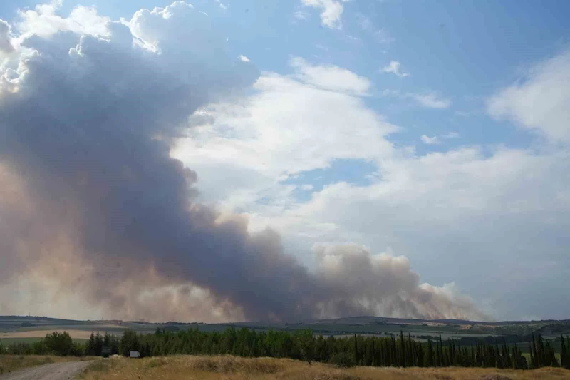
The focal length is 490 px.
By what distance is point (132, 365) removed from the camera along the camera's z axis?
6512 centimetres

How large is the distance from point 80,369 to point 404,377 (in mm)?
44312

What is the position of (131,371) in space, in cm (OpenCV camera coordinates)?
(-1502, 1777, 4831)

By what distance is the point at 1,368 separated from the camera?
6281cm

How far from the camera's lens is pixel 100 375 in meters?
47.4

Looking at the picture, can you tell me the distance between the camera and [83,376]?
160 feet

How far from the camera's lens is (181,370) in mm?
48562

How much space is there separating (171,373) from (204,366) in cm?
1045

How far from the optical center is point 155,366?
5747 centimetres

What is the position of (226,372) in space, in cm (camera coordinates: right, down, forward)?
(-592, 1837, 4975)

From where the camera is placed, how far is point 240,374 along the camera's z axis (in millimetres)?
47188

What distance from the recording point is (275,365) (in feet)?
219

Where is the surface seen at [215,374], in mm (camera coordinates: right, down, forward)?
(-6343, 16849, 45094)

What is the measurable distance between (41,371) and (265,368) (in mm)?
27597

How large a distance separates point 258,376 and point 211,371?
5.14 meters

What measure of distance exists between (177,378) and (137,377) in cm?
374

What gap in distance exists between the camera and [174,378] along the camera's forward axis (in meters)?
40.1
